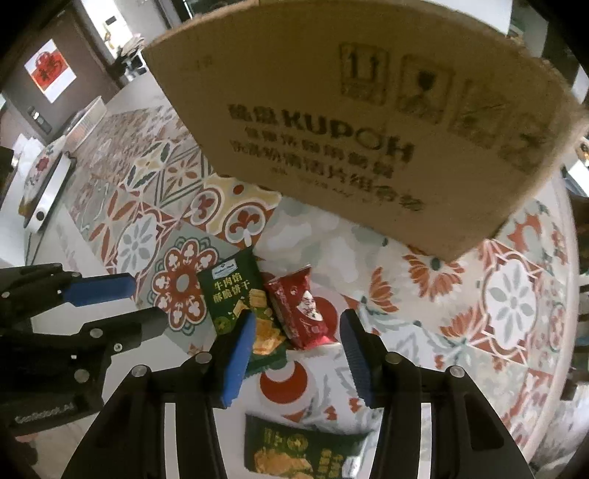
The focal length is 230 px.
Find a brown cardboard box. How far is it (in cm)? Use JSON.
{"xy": [409, 122], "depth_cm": 6.7}
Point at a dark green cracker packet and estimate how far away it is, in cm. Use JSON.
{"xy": [316, 446], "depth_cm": 10.9}
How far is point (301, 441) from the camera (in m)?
0.11
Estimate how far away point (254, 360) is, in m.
0.14
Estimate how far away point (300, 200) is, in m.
0.18
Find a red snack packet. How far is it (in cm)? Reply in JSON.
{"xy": [299, 316], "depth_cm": 13.6}
